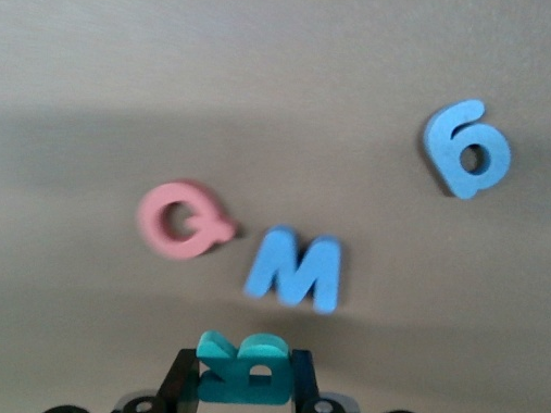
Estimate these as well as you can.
Pick the nearer of the spot at pixel (130, 403) and the spot at pixel (454, 3).

the spot at pixel (130, 403)

Tell me by how much the spot at pixel (77, 171) is farther from the camera than the teal letter @ (241, 370).

34 mm

Guess how far the spot at pixel (332, 268) is from the lens.

170 mm

The spot at pixel (170, 276) — depth?

189 mm

the spot at pixel (132, 367) further than 300 mm from cam

no

How far is the spot at pixel (161, 272) from where the picture was taken?

189 mm

